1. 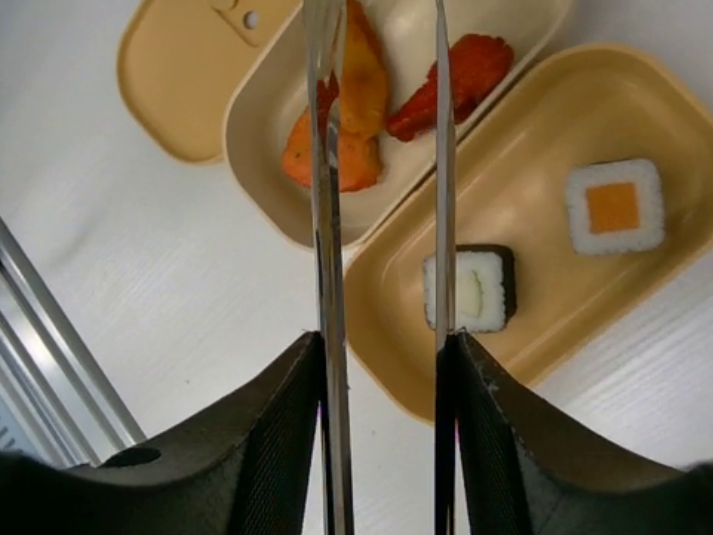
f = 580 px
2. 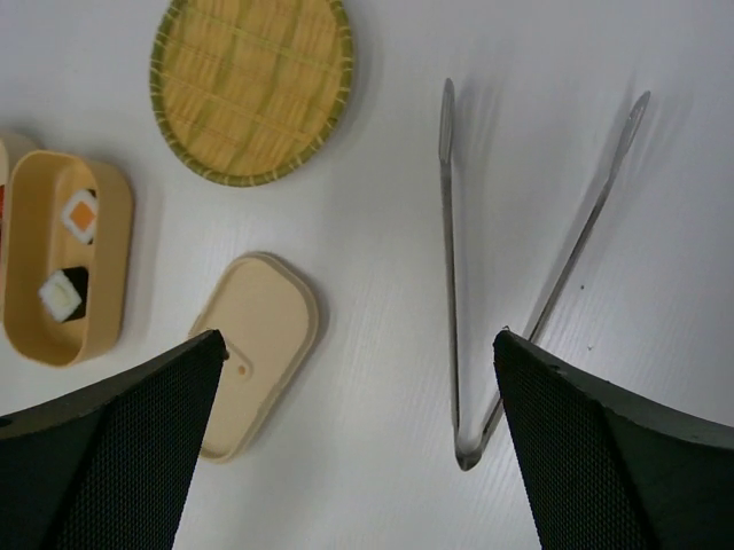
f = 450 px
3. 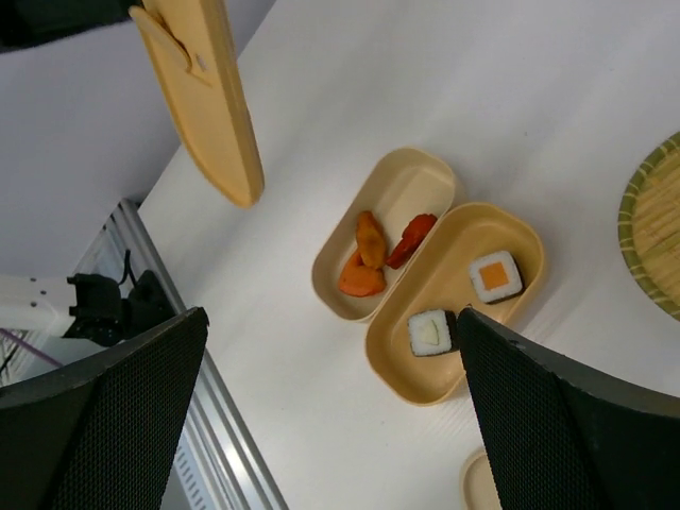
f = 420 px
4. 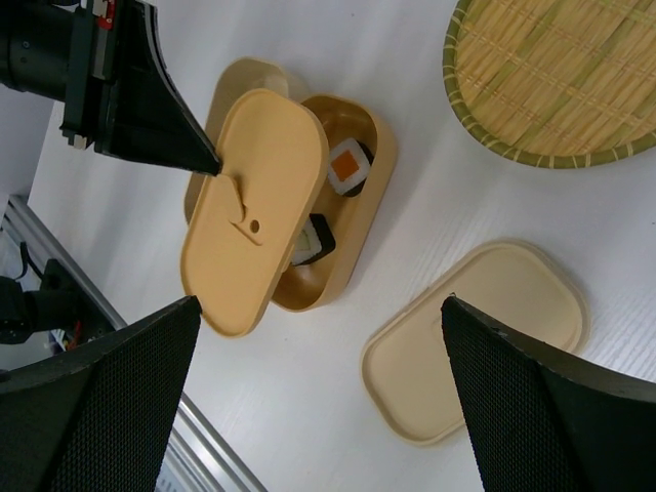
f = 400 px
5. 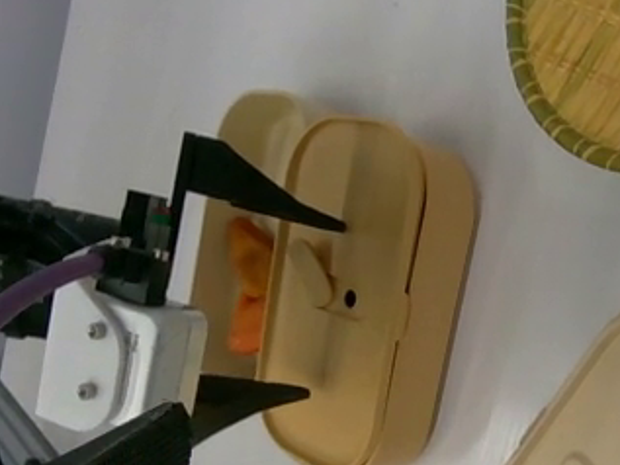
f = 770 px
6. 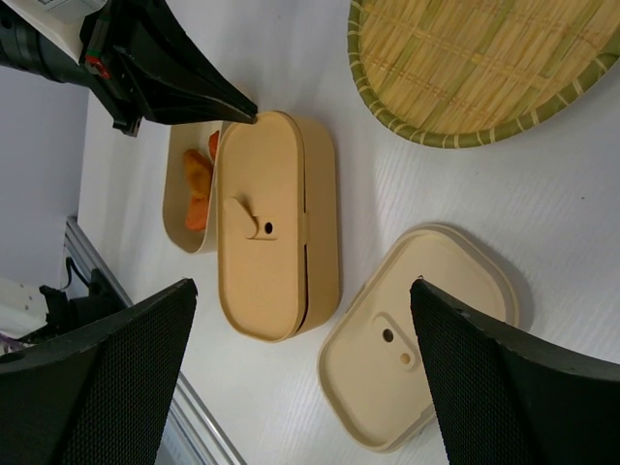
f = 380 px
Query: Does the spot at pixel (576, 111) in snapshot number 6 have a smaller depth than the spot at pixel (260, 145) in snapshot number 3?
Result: yes
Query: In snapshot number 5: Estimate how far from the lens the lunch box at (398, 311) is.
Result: roughly 0.374 meters
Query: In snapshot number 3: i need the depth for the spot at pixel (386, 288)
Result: roughly 0.447 meters
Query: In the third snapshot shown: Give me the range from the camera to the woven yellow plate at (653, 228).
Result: roughly 0.318 meters
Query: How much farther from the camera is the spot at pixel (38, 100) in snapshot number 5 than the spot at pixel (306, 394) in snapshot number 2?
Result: 0.569 meters
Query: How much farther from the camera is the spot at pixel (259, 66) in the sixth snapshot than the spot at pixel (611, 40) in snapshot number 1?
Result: 0.124 meters
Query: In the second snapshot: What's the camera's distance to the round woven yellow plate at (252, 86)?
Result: roughly 0.359 meters
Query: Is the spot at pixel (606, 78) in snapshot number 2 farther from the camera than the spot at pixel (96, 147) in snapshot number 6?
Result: no
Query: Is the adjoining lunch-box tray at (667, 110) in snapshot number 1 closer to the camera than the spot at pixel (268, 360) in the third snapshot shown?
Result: yes
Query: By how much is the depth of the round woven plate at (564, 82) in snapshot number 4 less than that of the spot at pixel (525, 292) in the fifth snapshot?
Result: 0.096 meters
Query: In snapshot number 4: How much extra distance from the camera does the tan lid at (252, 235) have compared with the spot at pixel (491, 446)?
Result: roughly 0.195 meters
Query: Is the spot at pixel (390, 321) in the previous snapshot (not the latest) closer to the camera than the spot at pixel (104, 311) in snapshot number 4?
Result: yes
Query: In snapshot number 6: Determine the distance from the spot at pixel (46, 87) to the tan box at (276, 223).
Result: roughly 0.691 meters
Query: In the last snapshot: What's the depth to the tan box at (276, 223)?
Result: roughly 0.309 meters
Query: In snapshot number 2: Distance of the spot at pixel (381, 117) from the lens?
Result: roughly 0.339 meters
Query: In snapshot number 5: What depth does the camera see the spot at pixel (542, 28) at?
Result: roughly 0.365 meters
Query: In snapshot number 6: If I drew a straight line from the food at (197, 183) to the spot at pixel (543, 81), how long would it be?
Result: roughly 0.335 meters
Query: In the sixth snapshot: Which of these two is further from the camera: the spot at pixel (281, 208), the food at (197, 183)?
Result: the food at (197, 183)
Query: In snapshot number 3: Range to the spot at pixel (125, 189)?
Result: roughly 0.823 meters
